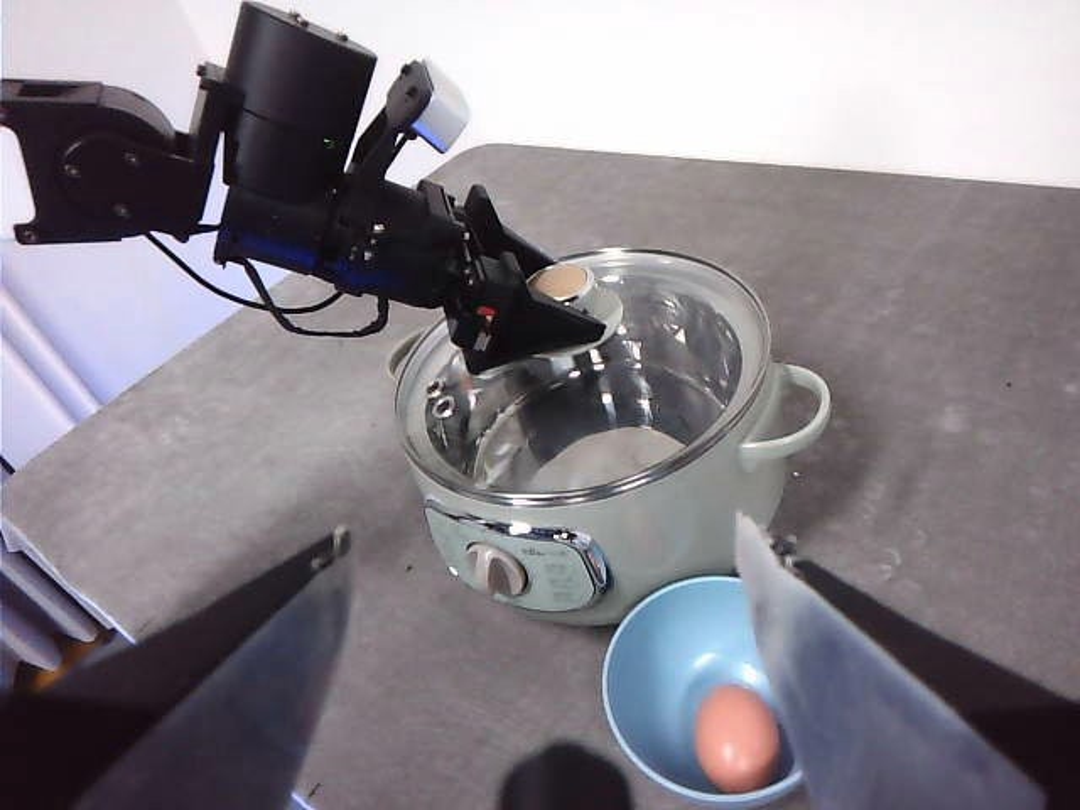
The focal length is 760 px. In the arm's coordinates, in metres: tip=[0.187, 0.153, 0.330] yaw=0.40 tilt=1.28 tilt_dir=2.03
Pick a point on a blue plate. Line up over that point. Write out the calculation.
Blue plate: at (650, 674)
Going straight down, the gripper lands: below the picture
Gap right in the picture ≈ 0.002 m
Gap up in the picture ≈ 0.151 m
Picture right, in the arm's axes = (cos(yaw), sin(yaw)) = (cos(0.40), sin(0.40)) = (0.921, 0.389)
Picture up, in the arm's axes = (-sin(yaw), cos(yaw)) = (-0.389, 0.921)
Move = gap right × picture right + gap up × picture up = 0.002 × (0.921, 0.389) + 0.151 × (-0.389, 0.921) = (-0.057, 0.140) m
Target = tip + move = (0.187, 0.153) + (-0.057, 0.140) = (0.130, 0.293) m
Distance to move = √((-0.057)² + 0.140²) = 0.151 m
Lined up before moving (within 0.02 m)? 0.151 ≥ 0.02, so no
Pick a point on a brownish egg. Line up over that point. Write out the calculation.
Brownish egg: at (736, 739)
Going straight down, the gripper lands: below the picture
Gap right in the picture ≈ 0.041 m
Gap up in the picture ≈ 0.104 m
Picture right, in the arm's axes = (cos(yaw), sin(yaw)) = (cos(0.40), sin(0.40)) = (0.921, 0.389)
Picture up, in the arm's axes = (-sin(yaw), cos(yaw)) = (-0.389, 0.921)
Move = gap right × picture right + gap up × picture up = 0.041 × (0.921, 0.389) + 0.104 × (-0.389, 0.921) = (-0.003, 0.112) m
Target = tip + move = (0.187, 0.153) + (-0.003, 0.112) = (0.184, 0.265) m
Distance to move = √((-0.003)² + 0.112²) = 0.112 m
Lined up before moving (within 0.02 m)? 0.112 ≥ 0.02, so no
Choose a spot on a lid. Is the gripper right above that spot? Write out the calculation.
Lid: at (669, 363)
Going straight down, the gripper lands: below the picture
Gap right in the picture ≈ 0.042 m
Gap up in the picture ≈ 0.346 m
Picture right, in the arm's axes = (cos(yaw), sin(yaw)) = (cos(0.40), sin(0.40)) = (0.921, 0.389)
Picture up, in the arm's axes = (-sin(yaw), cos(yaw)) = (-0.389, 0.921)
Move = gap right × picture right + gap up × picture up = 0.042 × (0.921, 0.389) + 0.346 × (-0.389, 0.921) = (-0.096, 0.335) m
Target = tip + move = (0.187, 0.153) + (-0.096, 0.335) = (0.091, 0.488) m
Distance to move = √((-0.096)² + 0.335²) = 0.348 m
Lined up (within 0.02 m)? 0.348 ≥ 0.02, so no
